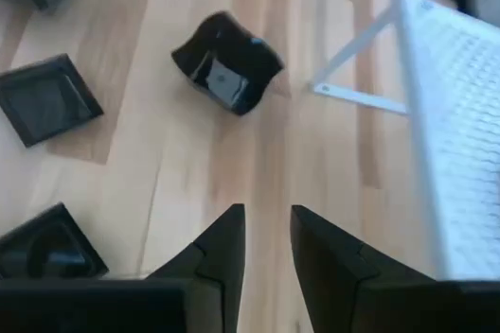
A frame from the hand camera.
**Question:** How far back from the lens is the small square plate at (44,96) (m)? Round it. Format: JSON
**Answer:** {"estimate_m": 0.25}

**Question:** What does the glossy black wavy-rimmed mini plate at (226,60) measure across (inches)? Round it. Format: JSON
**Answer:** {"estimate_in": 3}

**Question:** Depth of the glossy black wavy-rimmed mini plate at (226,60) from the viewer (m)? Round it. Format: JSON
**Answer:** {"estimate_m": 0.30}

